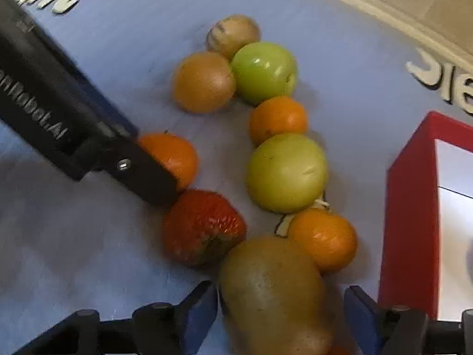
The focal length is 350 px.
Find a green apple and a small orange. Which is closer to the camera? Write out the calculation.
Green apple: pixel (287, 169), depth ≈ 19.4 cm
Small orange: pixel (279, 115), depth ≈ 21.6 cm
Comparison: 19.4 < 21.6
Answer: green apple
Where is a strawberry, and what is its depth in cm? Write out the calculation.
Location: (202, 226)
Edges: (168, 257), (229, 202)
Span in the image = sqrt((229 - 168)^2 + (257 - 202)^2) = 82 px
Real span ≈ 4.3 cm
Depth = focal length * real span / span in the image = 350 * 4.3 / 82 = 18.4 cm
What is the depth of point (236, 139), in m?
0.235
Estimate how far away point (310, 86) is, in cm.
27.5
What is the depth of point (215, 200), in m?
0.177
